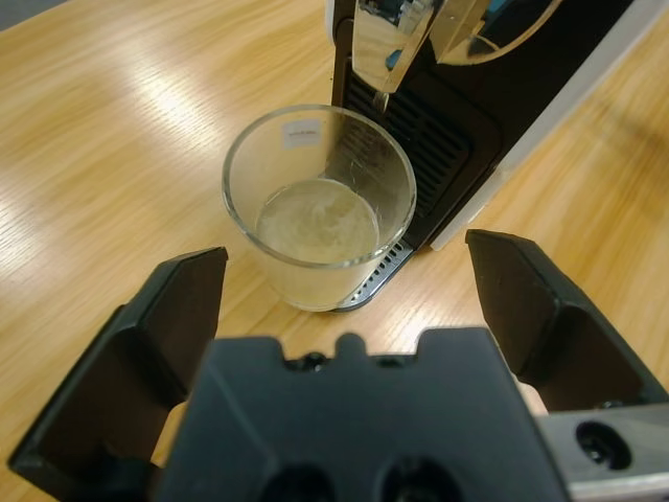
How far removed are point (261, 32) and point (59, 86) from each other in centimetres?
18.2

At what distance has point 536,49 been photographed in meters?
0.086

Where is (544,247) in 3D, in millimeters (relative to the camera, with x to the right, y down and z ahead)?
(161, -19, 247)

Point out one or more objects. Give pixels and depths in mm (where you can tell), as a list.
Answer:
- spout [389,52]: 85 mm
- tumbler [318,203]

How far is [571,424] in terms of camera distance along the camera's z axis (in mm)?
47

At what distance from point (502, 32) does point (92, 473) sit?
138 mm

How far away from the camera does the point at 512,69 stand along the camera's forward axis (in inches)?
3.70

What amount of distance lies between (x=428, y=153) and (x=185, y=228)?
16.7 centimetres

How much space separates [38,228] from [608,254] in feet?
1.399

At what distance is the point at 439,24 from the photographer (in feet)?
0.287

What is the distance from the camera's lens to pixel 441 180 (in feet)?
0.482

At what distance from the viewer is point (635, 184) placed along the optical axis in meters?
0.288

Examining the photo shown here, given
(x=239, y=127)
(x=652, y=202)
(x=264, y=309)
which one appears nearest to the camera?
(x=264, y=309)

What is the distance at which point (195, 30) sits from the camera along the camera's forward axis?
290mm

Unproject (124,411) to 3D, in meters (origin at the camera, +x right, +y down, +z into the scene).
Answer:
(-0.048, 0.031, 0.069)

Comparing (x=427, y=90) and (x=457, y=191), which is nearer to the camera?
(x=427, y=90)

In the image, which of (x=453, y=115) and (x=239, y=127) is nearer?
(x=453, y=115)

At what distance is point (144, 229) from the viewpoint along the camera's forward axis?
0.696 ft
